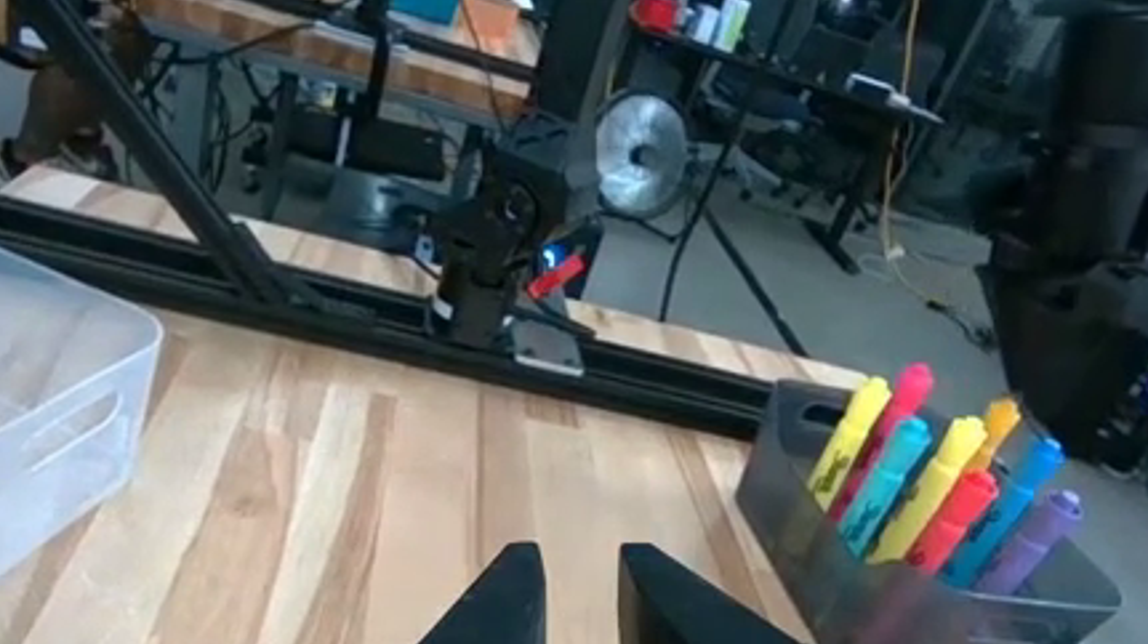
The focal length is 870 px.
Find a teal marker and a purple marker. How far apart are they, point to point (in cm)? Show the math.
Teal marker: at (909, 443), depth ~ 44.6 cm
Purple marker: at (1050, 517), depth ~ 43.1 cm
Gap across the image ~ 7.5 cm
Depth gap = 44.6 - 43.1 = 1.5 cm
Straight-line distance = sqrt(gap across the image**2 + depth gap**2) = sqrt(7.5**2 + 1.5**2) = 7.6 cm
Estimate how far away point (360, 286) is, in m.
0.64
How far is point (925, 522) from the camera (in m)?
0.45
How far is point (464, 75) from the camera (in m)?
1.48
